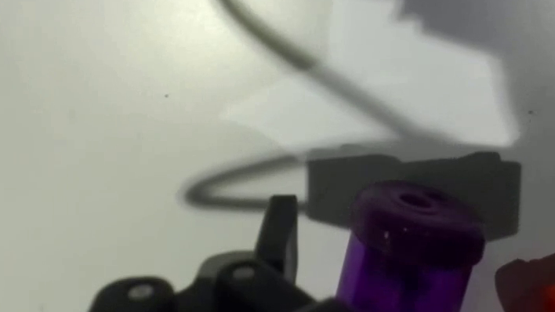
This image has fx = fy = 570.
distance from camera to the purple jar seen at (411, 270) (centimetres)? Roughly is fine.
18
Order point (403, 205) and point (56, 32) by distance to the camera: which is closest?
point (403, 205)
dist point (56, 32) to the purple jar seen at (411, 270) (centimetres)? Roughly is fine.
15
